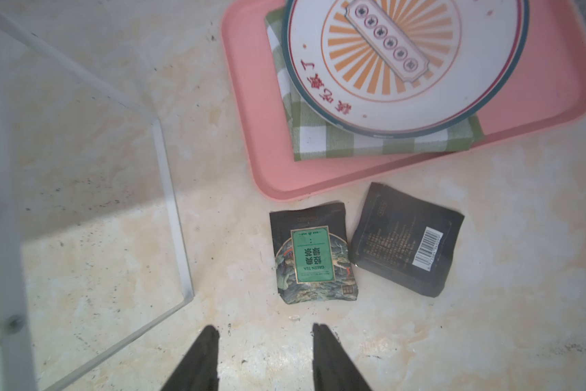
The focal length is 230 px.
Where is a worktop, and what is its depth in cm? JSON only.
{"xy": [405, 335], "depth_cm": 21.0}
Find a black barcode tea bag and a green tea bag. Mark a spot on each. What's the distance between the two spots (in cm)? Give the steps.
Black barcode tea bag: pixel (405, 239), depth ≈ 21.3 cm
Green tea bag: pixel (313, 254), depth ≈ 22.6 cm
Difference across the image ≈ 8.5 cm
Depth difference = 22.6 − 21.3 = 1.3 cm
Straight-line distance = √(difference across the image² + depth difference²) = √(8.5² + 1.3²) = 8.6 cm
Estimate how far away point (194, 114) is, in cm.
26.4
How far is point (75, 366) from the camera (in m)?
0.273
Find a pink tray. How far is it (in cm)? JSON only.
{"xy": [252, 122], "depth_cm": 24.7}
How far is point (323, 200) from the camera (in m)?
0.234
